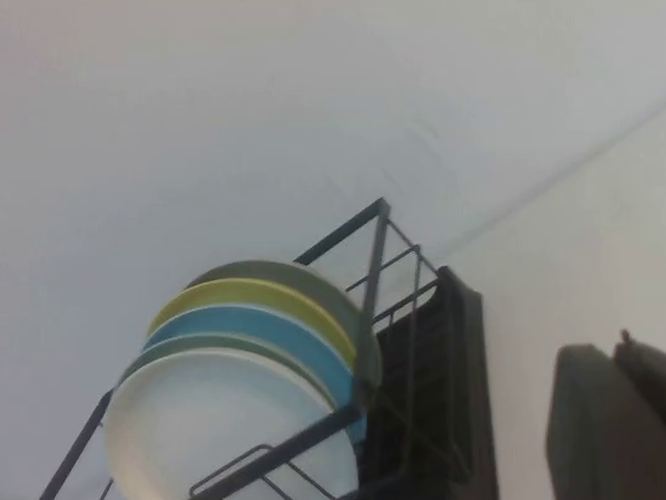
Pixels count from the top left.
Query: In this picture, how far from the camera is the dish rack located at (425, 358)?
Options: 34.2cm | 158.4cm | 57.1cm | 95.1cm
Result: 57.1cm
Query: How far back from the lens is the surface at (482, 253)?
Options: 74.6cm | 36.9cm
Result: 74.6cm
Query: Is the surface at (92, 127) more than 30cm from where the picture was taken?
Options: No | Yes
Result: Yes
Query: Looking at this photo, is the surface at (199, 132) or the surface at (511, 462) farther from where the picture was taken?
Options: the surface at (511, 462) | the surface at (199, 132)
Result: the surface at (199, 132)
Query: From where this photo was taken, how far away is the surface at (538, 264)?
Options: 30.7cm | 14.3cm | 65.8cm
Result: 65.8cm
Query: Need depth of the surface at (435, 302) from the camera.
Options: 62.2cm | 109.5cm
Result: 62.2cm
Query: distance from camera to the surface at (234, 189)?
Options: 66.6cm | 100.2cm
Result: 66.6cm
